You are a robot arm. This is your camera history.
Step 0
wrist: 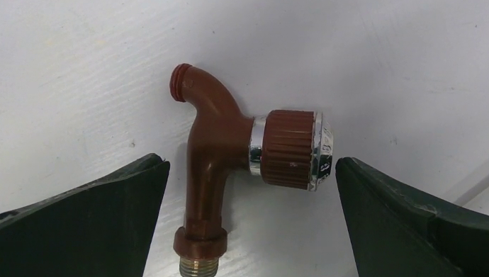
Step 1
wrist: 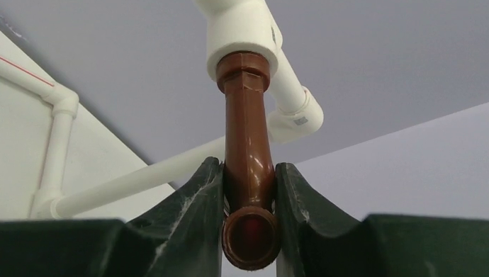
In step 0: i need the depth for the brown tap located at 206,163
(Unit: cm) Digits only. 15.0
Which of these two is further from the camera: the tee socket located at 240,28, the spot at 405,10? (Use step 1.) spot at 405,10
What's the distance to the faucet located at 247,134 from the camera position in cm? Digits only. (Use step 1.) 12.9
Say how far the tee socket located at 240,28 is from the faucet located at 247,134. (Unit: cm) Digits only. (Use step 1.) 5.5
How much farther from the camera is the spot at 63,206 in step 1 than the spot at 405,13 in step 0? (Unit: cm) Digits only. 23.2
